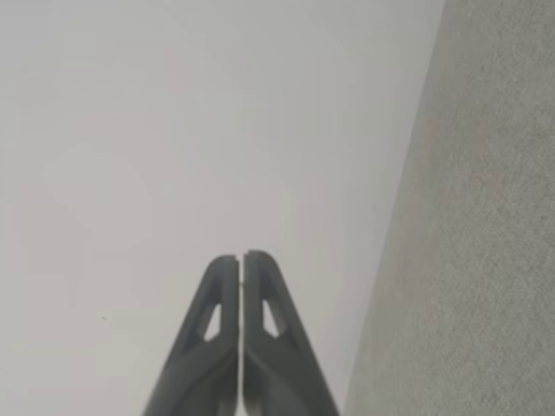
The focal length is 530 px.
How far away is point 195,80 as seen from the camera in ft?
1.913

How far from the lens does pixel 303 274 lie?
2.393ft

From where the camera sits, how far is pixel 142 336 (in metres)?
0.769

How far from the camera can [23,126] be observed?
594 mm

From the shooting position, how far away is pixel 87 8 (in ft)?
1.760

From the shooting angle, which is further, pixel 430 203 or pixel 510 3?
pixel 430 203

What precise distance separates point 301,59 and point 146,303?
0.396 m

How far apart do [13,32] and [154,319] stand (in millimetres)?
422

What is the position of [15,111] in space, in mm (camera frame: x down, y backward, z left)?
(-110, -583, 300)

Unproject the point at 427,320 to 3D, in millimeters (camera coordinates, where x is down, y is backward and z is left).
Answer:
(74, -365, -98)

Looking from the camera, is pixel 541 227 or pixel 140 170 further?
pixel 140 170

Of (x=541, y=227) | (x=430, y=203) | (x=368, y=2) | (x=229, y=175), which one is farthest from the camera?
(x=229, y=175)

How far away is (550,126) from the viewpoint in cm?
23.2

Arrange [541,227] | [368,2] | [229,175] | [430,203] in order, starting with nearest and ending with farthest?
1. [541,227]
2. [430,203]
3. [368,2]
4. [229,175]

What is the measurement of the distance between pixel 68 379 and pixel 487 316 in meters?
0.699

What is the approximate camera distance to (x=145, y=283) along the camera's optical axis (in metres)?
0.721

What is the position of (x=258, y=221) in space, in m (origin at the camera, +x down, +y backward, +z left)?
(0.018, -0.684, 0.024)

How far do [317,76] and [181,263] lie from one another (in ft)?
1.002

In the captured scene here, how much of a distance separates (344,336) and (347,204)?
0.739 ft

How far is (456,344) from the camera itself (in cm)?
32.0

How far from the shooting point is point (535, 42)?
0.805ft

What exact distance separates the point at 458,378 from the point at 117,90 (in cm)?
45.1

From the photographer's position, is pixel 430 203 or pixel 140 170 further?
pixel 140 170
